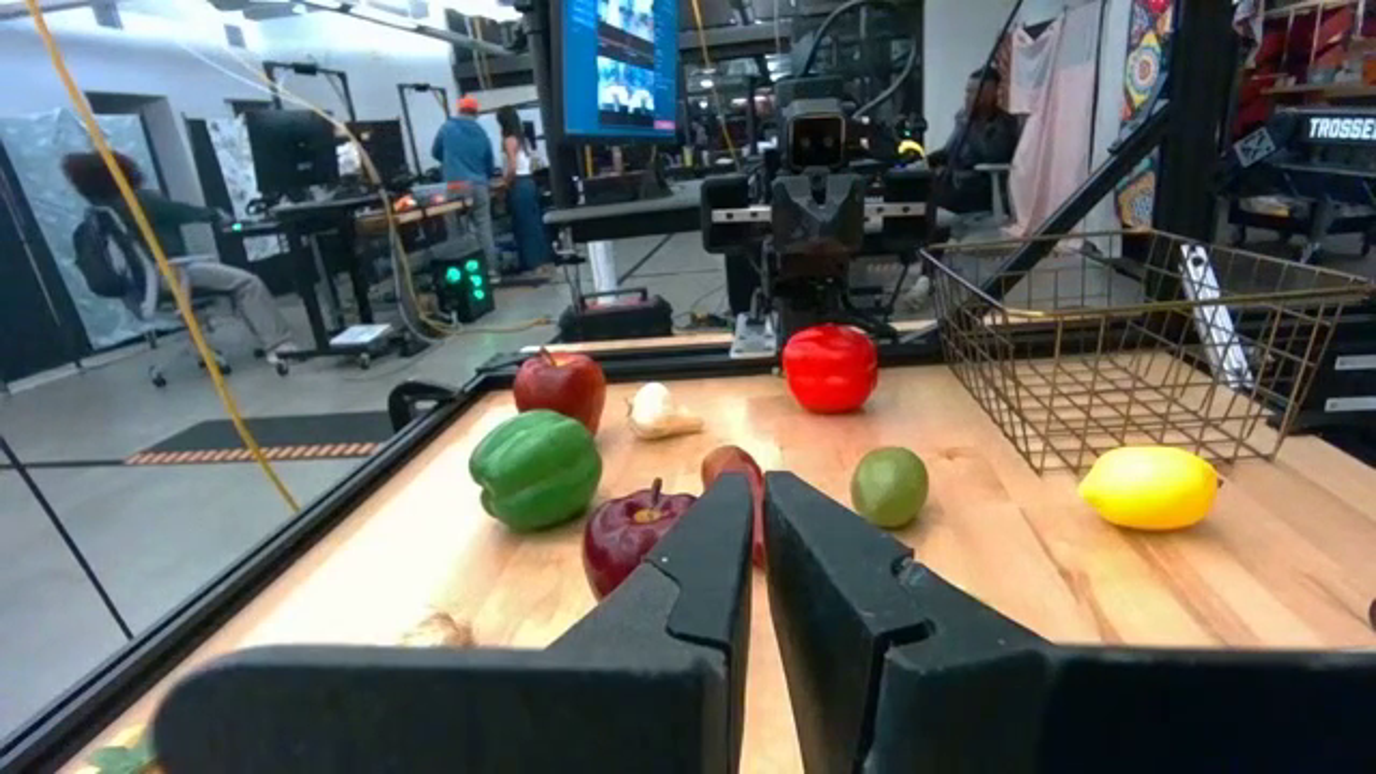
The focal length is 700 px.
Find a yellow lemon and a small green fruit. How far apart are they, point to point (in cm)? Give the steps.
Yellow lemon: pixel (1149, 486), depth ≈ 40.5 cm
Small green fruit: pixel (886, 482), depth ≈ 43.9 cm
Gap in the image plane ≈ 14.5 cm
Depth gap = 43.9 − 40.5 = 3.4 cm
Distance = √(gap in the image plane² + depth gap²) = √(14.5² + 3.4²) = 14.9 cm
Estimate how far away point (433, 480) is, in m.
0.580
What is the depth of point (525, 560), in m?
0.450
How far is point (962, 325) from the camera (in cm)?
75.8
